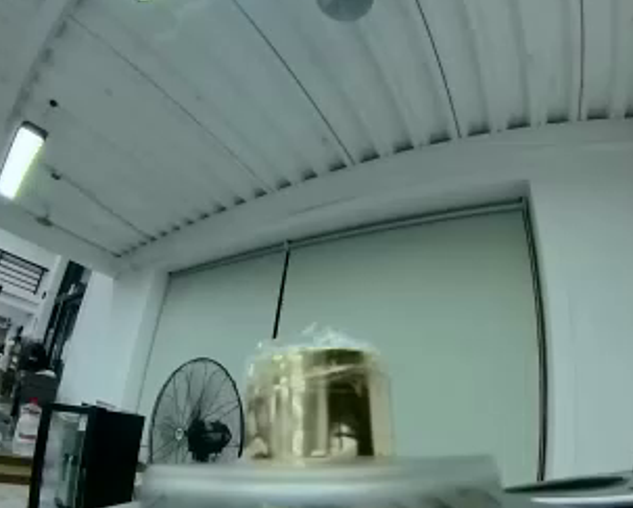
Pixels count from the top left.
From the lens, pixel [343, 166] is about 7.6 feet away.
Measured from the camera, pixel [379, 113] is 6.2 feet away.
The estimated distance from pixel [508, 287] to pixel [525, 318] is 0.7 feet.
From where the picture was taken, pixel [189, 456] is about 4.2 feet away.
